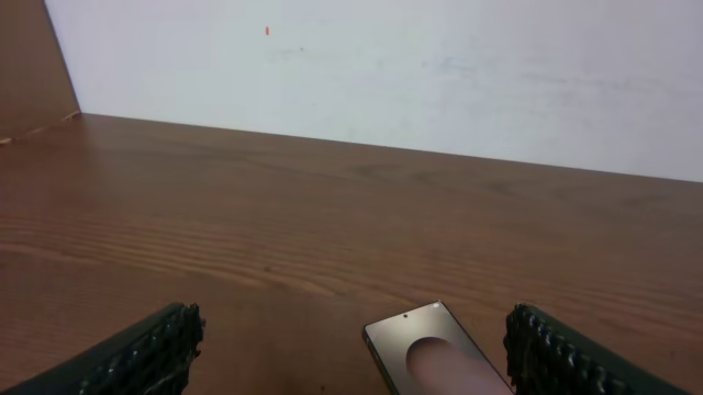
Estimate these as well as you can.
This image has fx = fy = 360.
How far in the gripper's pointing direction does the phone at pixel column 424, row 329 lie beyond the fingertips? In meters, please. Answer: ~0.137 m
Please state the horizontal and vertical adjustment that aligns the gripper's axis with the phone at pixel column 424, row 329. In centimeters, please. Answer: right by 5.6 cm, then down by 14.6 cm
